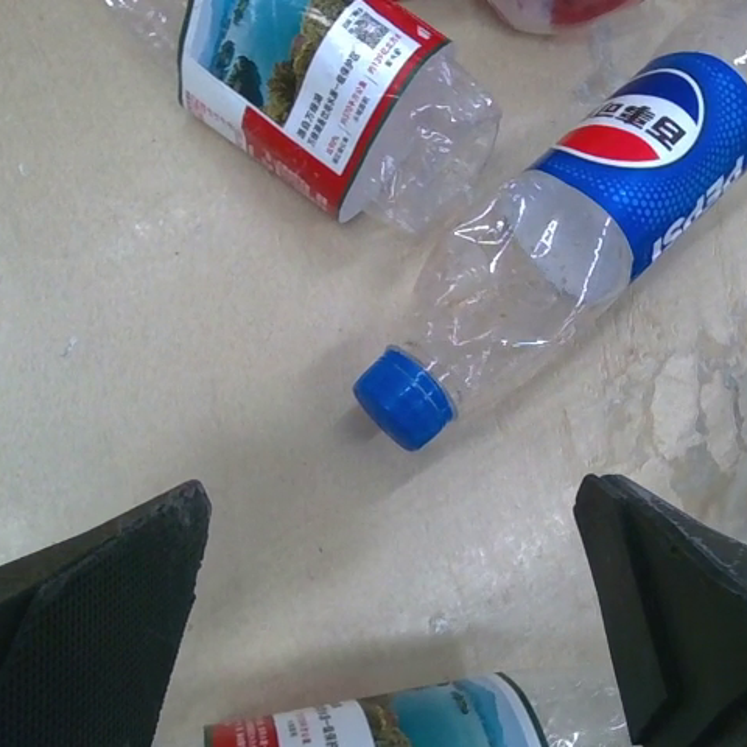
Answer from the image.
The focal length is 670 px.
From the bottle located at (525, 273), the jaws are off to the left as seen in the photo.
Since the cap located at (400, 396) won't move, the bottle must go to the left in the image to meet it.
